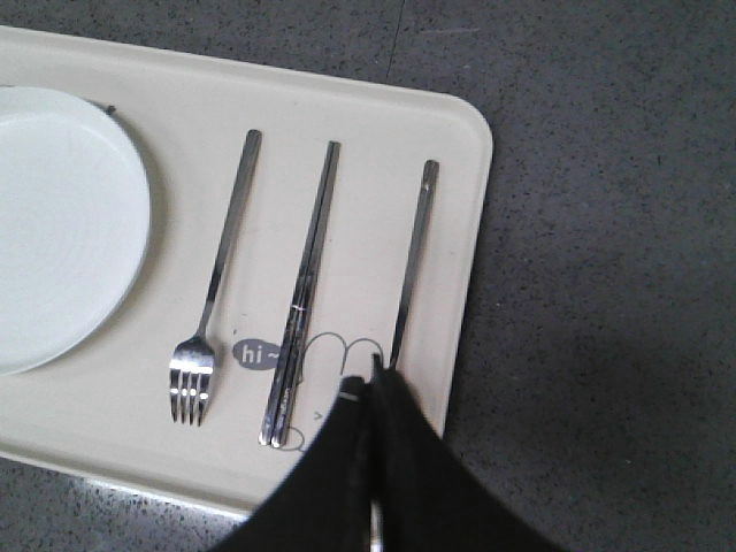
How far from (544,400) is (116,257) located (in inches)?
10.53

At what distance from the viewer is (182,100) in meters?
0.38

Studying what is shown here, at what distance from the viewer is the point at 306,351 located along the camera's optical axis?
33.5cm

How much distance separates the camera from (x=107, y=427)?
13.01 inches

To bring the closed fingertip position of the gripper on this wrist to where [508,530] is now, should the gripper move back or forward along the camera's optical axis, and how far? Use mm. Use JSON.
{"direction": "back", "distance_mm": 52}

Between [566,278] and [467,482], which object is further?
[566,278]

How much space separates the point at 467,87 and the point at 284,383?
8.62 inches

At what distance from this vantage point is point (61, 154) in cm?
36.9

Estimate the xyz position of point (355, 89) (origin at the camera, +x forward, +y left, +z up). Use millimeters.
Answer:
(362, 5, 111)

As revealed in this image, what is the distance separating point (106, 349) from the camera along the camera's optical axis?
0.34 metres

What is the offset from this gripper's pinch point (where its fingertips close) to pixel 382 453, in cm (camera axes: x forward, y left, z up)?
(-2.7, 0.0, 0.2)

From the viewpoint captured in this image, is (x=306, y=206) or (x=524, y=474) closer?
(x=524, y=474)

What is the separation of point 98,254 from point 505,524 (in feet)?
1.11

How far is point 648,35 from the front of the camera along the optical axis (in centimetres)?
37.1

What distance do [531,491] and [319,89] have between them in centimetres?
27.2

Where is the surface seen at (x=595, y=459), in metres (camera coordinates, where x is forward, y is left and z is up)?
(0.311, -0.126, -0.107)

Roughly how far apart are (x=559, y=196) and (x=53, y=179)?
319 mm

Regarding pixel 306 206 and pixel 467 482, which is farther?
pixel 306 206

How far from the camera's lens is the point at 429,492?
0.07m

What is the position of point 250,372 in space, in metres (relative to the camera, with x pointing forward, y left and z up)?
(0.333, 0.067, -0.064)

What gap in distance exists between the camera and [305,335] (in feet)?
1.10

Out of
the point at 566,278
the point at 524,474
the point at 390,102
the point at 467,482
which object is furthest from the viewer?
the point at 390,102

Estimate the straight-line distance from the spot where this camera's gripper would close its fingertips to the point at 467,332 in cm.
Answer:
22.3

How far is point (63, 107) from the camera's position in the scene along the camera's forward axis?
0.37 m

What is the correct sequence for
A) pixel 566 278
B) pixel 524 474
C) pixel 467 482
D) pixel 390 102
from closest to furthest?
pixel 467 482 < pixel 524 474 < pixel 566 278 < pixel 390 102

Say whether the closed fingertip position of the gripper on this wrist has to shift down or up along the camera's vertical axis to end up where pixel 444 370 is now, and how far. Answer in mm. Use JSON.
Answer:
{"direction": "down", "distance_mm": 29}

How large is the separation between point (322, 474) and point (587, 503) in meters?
0.28
